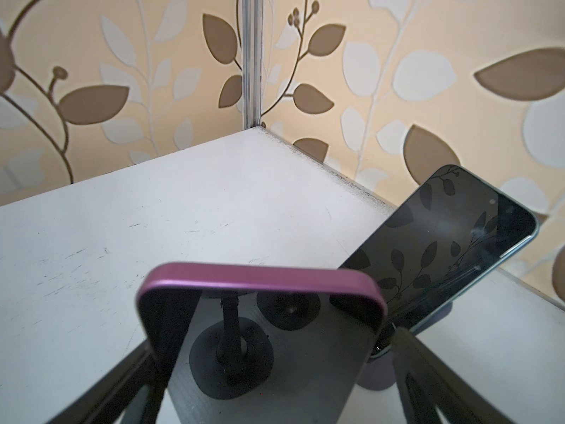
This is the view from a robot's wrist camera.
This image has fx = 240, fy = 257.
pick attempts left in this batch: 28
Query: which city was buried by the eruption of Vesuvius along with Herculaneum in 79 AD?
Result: Pompeii was buried along with Herculaneum.
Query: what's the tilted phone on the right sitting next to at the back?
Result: It's next to the leaf-patterned wall.
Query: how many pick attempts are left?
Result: There are 28 pick attempts left.
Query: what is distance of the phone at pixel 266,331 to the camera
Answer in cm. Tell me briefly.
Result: 7.3 cm.
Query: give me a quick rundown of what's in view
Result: A shiny, pink-rimmed phone-like device sits between two dark gripper fingers in the foreground. Behind it to the right, a dark-screened phone is propped at an angle on a white surface. The walls around the corner have a beige pattern of brown and white leaves.
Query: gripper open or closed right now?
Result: It looks closed on the pink-rimmed device, with a finger on either side.
